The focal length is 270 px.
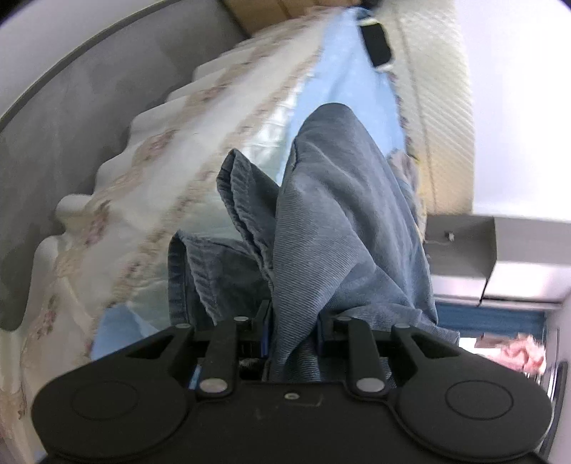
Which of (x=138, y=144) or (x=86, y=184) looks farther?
(x=86, y=184)

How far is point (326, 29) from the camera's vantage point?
1.998ft

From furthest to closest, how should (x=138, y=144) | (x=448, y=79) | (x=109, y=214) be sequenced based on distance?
(x=448, y=79) → (x=138, y=144) → (x=109, y=214)

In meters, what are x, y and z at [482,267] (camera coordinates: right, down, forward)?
(1.633, 0.211, 1.845)

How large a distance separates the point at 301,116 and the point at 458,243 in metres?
2.200

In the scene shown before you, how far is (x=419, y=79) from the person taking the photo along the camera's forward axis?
112.1 centimetres

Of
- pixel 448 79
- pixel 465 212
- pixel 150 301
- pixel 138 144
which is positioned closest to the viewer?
pixel 150 301

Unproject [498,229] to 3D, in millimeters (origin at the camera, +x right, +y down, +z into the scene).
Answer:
(1647, -108, 1644)

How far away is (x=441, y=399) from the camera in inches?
1.90

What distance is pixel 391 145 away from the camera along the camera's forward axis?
1.163m

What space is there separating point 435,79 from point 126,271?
1569mm

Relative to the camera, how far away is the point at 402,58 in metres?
1.053

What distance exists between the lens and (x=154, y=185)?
0.997 ft

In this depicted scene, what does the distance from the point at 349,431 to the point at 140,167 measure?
1.362 feet

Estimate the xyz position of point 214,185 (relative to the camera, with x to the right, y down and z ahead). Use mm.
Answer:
(-101, -74, 330)

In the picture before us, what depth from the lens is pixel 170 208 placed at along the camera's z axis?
29.3 centimetres

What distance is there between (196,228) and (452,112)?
5.171 ft

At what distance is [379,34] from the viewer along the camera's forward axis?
0.853 m

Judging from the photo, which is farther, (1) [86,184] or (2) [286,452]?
(1) [86,184]

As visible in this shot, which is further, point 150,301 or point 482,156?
point 482,156

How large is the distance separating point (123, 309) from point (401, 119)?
164.8 cm

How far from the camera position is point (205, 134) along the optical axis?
0.333 m

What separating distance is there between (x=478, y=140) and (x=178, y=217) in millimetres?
1823
